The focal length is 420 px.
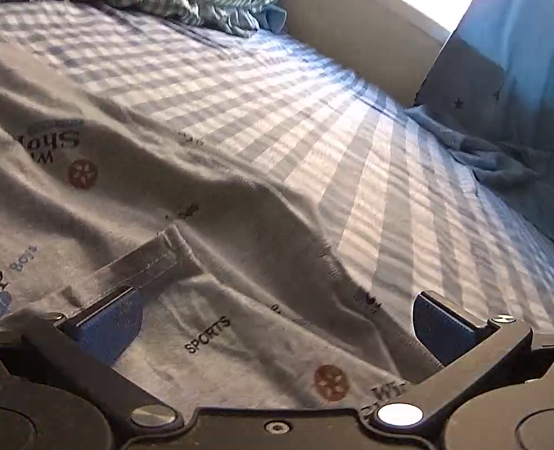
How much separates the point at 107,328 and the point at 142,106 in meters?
0.27

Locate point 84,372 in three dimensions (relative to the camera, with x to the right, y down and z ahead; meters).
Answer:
(-0.035, 0.027, 0.068)

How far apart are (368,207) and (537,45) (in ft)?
3.62

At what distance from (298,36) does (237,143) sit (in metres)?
1.03

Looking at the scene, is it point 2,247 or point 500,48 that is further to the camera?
point 500,48

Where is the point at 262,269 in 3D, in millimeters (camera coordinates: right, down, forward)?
(-8, 23, 220)

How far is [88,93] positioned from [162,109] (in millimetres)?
99

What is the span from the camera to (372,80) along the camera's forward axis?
1239 millimetres

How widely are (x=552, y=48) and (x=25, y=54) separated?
4.437 ft

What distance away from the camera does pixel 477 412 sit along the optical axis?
5.6cm

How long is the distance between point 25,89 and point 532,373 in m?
0.28

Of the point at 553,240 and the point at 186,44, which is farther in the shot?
the point at 553,240

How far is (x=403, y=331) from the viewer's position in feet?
0.70

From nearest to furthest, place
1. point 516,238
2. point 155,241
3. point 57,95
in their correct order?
point 155,241 < point 57,95 < point 516,238

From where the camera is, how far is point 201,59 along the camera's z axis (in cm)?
53.3

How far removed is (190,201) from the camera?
0.23 m

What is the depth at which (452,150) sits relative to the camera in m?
0.96

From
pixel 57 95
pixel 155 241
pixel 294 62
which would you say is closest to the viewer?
pixel 155 241

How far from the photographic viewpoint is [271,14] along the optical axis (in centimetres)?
108.7

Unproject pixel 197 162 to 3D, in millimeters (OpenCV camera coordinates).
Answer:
(-46, -36, 240)

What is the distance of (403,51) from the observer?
1.18 meters

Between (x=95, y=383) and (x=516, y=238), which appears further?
(x=516, y=238)

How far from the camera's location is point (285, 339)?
0.584 feet
